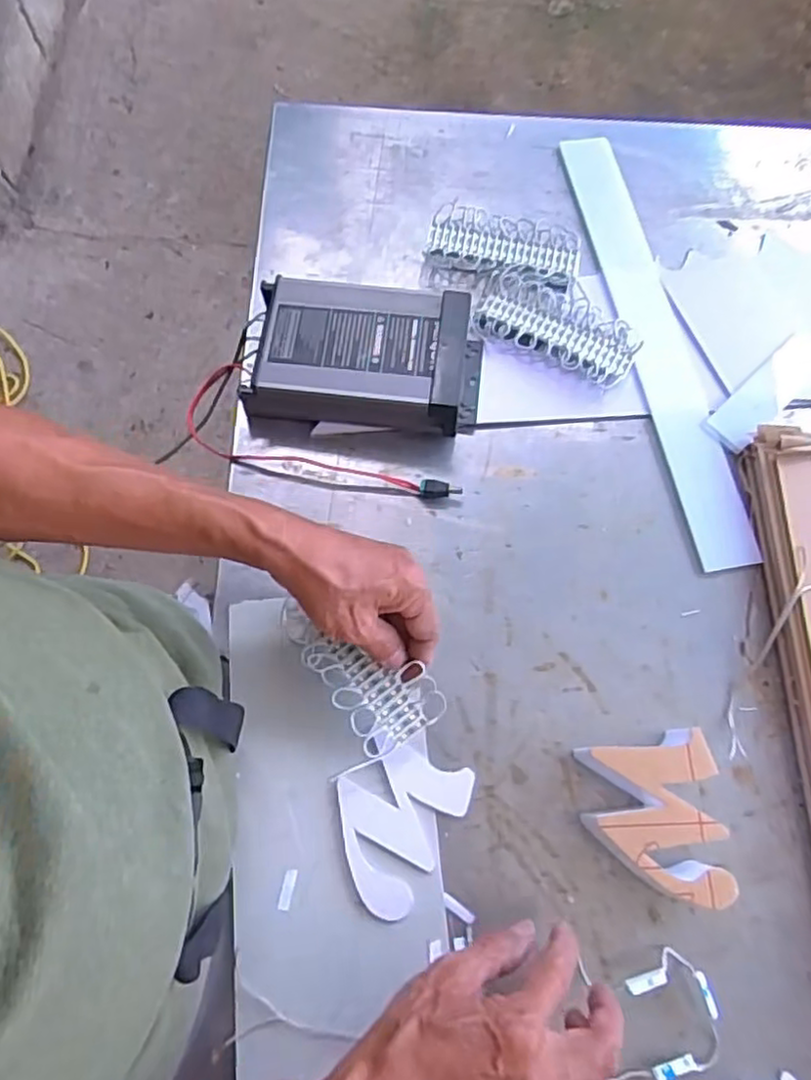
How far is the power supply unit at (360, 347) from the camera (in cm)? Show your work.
Opposite edges: (258, 346), (481, 366)
Real size ≈ 18.7 cm
Size in pixels = √((481 − 258)² + (366 − 346)²) = 224 px
Focal length ≈ 690 px
Distance from the camera = focal length × real size / size in pixels = 690 × 18.7 / 224 = 57.6 cm
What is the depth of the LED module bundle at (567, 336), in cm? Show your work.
Opposite edges: (477, 292), (635, 360)
Real size ≈ 15.3 cm
Size in pixels = √((635 − 477)² + (360 − 292)²) = 172 px
Distance from the camera = focal length × real size / size in pixels = 690 × 15.3 / 172 = 61.4 cm
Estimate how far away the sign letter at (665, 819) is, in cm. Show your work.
Opposite edges: (677, 730), (708, 909)
Real size ≈ 12.4 cm
Size in pixels = √((708 − 677)² + (909 − 730)²) = 182 px
Distance from the camera = focal length × real size / size in pixels = 690 × 12.4 / 182 = 47.0 cm
